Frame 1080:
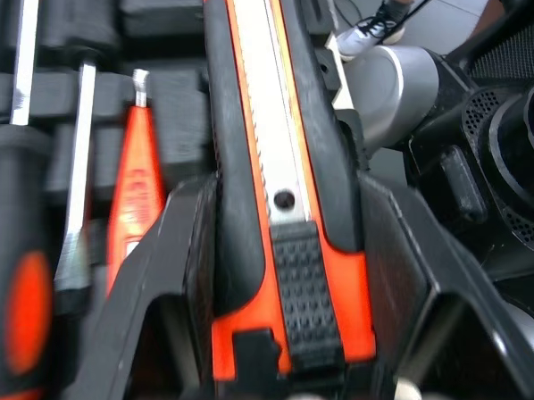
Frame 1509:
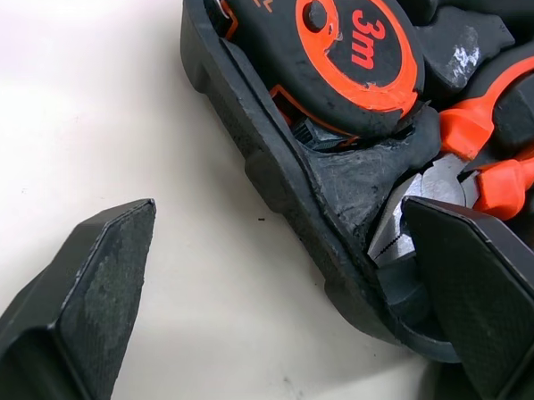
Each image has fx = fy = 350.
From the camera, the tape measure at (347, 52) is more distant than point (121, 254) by 3 centimetres.
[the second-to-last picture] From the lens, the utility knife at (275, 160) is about 10 centimetres away.
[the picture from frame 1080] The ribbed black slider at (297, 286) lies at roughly 8 centimetres from the camera.
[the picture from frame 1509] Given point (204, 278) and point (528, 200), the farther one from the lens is point (528, 200).
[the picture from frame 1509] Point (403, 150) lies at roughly 13 centimetres from the camera.
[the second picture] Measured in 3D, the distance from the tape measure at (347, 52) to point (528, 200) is 10 centimetres.
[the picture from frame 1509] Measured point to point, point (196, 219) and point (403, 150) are 8 centimetres apart.
